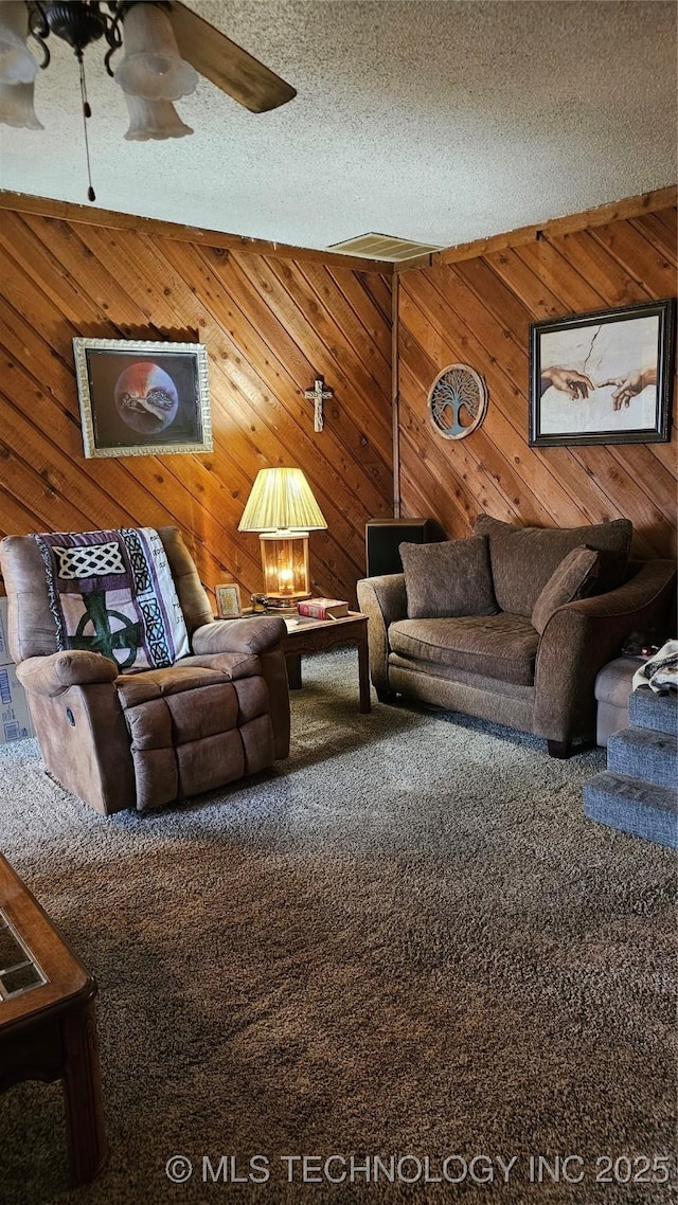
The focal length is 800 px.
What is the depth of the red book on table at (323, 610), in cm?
394.7
